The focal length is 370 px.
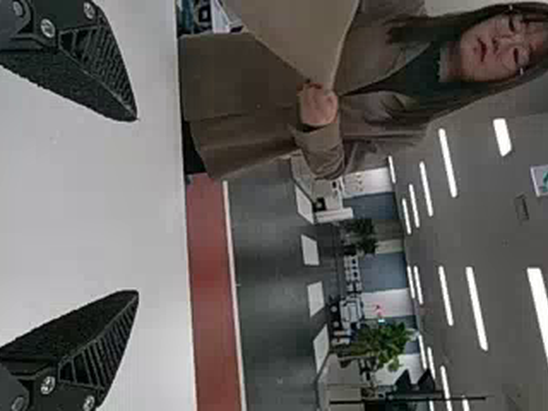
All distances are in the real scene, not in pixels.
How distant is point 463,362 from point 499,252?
12.413 ft

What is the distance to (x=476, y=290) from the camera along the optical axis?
220.65 inches

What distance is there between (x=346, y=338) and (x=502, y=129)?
6419 mm

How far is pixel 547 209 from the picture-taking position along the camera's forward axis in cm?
313.6

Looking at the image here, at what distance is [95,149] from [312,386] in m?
6.111

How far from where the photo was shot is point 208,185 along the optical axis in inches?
115.11

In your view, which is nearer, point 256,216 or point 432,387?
point 256,216

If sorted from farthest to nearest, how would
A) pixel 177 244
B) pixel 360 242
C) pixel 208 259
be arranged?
pixel 360 242, pixel 208 259, pixel 177 244

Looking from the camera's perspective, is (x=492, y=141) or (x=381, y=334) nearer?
(x=492, y=141)

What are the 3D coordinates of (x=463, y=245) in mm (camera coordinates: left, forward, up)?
(-3104, 6018, -660)

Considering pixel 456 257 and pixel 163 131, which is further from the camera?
pixel 456 257

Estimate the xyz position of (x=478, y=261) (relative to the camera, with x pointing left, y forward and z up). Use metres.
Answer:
(-2.958, 5.295, -0.805)

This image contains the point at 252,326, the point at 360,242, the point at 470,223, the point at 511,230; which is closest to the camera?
the point at 252,326

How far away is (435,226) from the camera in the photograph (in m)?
7.931

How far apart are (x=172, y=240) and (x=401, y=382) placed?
6367 millimetres

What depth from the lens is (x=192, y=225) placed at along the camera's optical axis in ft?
8.419

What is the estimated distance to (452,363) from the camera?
814.9 centimetres

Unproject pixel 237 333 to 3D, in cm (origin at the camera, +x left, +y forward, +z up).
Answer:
(30.2, 306.6, -105.0)

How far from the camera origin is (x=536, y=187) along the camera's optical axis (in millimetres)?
2683

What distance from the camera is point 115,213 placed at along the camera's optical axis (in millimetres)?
511

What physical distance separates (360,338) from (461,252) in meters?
3.543

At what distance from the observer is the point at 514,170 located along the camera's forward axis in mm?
3671

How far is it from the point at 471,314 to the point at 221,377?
5.020 m
